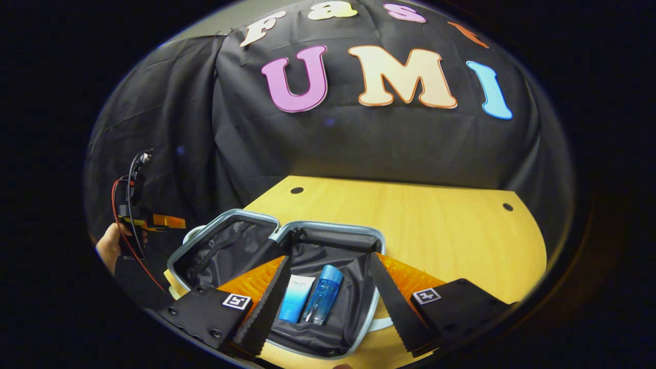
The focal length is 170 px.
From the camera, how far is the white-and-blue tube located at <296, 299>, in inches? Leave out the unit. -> 9.0
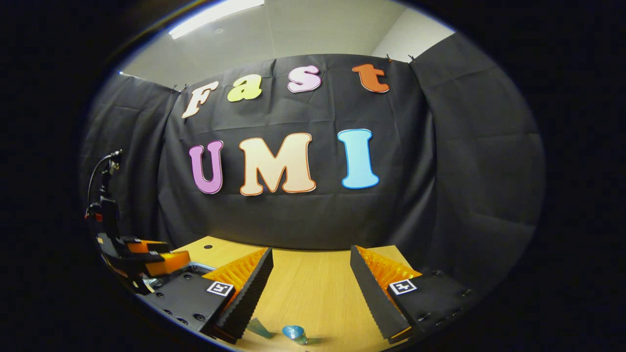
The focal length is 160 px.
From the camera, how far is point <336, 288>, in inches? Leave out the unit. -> 17.5
